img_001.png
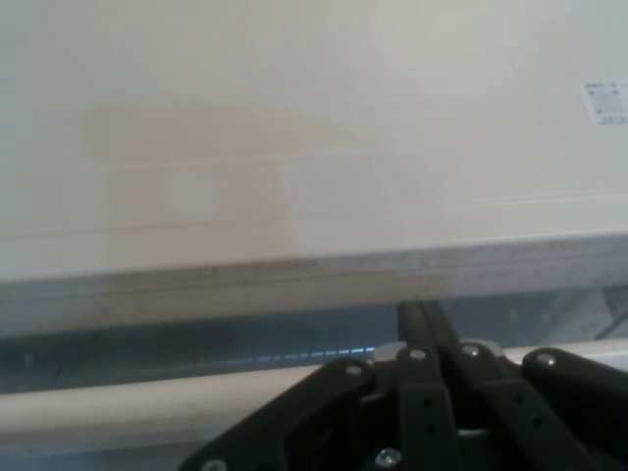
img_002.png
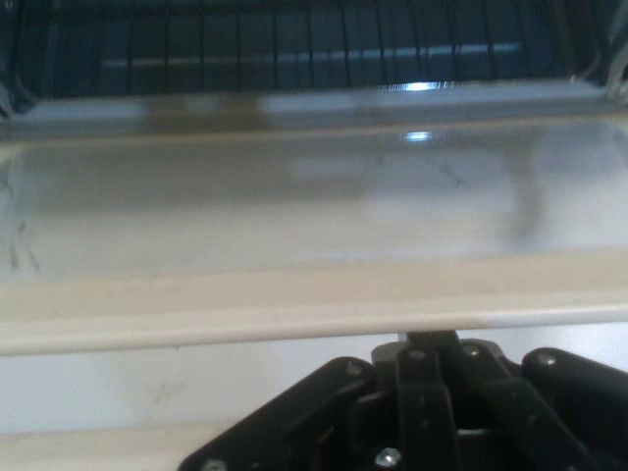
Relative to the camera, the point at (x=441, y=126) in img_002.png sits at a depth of 411 millimetres.
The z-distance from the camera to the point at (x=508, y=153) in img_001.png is 266 millimetres.
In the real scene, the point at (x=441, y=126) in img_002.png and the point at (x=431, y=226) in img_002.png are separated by 73 millimetres, point to point.
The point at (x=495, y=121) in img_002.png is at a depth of 409 millimetres.
